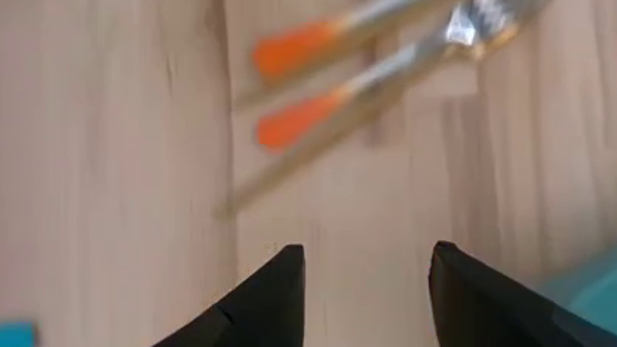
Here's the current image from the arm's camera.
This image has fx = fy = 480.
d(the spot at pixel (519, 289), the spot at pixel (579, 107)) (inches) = 8.7
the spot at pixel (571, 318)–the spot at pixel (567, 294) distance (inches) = 6.3
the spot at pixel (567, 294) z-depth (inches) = 8.2
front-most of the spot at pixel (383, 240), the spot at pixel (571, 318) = spot at pixel (571, 318)
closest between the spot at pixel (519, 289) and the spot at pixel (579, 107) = spot at pixel (519, 289)
